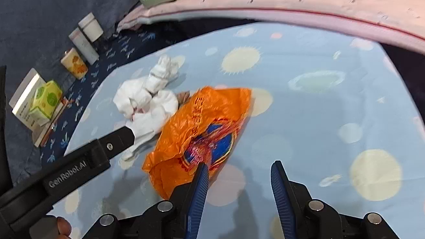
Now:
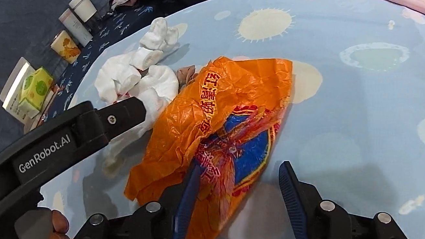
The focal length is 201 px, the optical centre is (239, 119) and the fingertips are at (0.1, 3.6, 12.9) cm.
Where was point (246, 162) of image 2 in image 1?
[218, 152]
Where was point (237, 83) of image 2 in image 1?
[215, 104]
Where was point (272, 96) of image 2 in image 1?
[237, 112]
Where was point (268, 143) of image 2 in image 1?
[231, 140]
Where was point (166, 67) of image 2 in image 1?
[170, 91]
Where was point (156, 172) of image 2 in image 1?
[162, 158]
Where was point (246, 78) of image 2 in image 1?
[221, 100]
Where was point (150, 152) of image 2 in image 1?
[158, 146]
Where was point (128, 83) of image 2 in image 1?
[144, 102]
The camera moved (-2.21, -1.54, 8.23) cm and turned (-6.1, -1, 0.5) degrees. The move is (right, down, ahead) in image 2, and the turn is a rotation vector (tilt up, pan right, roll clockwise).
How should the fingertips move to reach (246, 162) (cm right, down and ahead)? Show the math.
In image 1: (218, 152)
Lens distortion: small
Corrected for the turn = (218, 152) rotated by (6.1, 1, -0.5) degrees = (222, 130)
Parallax in y = 130 - 162 = -32 px
Pixels from centre = 130 - 119 = 11 px
Depth = (focal length * move down - pixels from centre * move ahead) / parallax = (201 * (-1.54) - 11 * 8.23) / (-32) = (-309.54 - 90.53) / (-32) = -400.07 / (-32) = 12.5 cm
Right of the camera = (x - centre x) * depth / focal length = (246 - 239) * 12.5 / 201 = 0.4 cm
Down from the camera = (y - centre y) * depth / focal length = (162 - 119) * 12.5 / 201 = 2.7 cm
From the fingertips = (right, down, depth) - fingertips = (0.4, 2.7, 12.5) - (0.1, 3.6, 12.9) = (0.3, -0.9, -0.4) cm
Between the fingers? yes
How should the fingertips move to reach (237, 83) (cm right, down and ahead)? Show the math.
In image 1: (215, 104)
Lens distortion: small
Corrected for the turn = (215, 104) rotated by (6.1, 1, -0.5) degrees = (218, 82)
Parallax in x = 218 - 237 = -19 px
Pixels from centre = 218 - 239 = -21 px
Depth = (focal length * move right - pixels from centre * move ahead) / parallax = (201 * (-2.21) - (-21) * 8.23) / (-19) = (-444.21 - (-172.83)) / (-19) = -271.38 / (-19) = 14.3 cm
Right of the camera = (x - centre x) * depth / focal length = (237 - 239) * 14.3 / 201 = -0.1 cm
Down from the camera = (y - centre y) * depth / focal length = (83 - 119) * 14.3 / 201 = -2.6 cm
From the fingertips = (right, down, depth) - fingertips = (-0.1, -2.6, 14.3) - (0.1, 3.6, 12.9) = (-0.2, -6.2, 1.4) cm
Between the fingers? no
